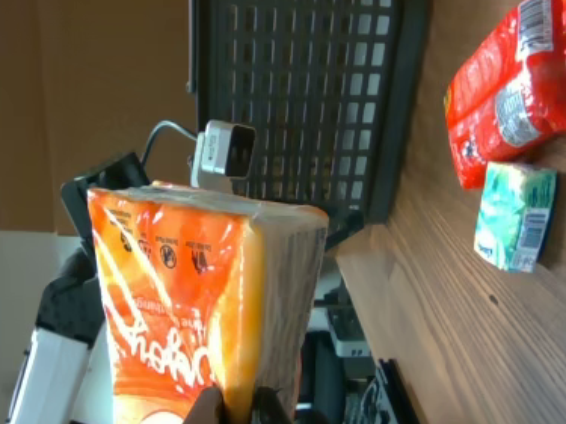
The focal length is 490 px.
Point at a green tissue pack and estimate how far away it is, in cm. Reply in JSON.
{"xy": [519, 184], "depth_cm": 33.4}
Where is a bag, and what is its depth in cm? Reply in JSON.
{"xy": [516, 100], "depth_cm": 32.5}
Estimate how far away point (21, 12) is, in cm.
86.7
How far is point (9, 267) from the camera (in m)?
3.317
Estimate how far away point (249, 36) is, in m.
0.573
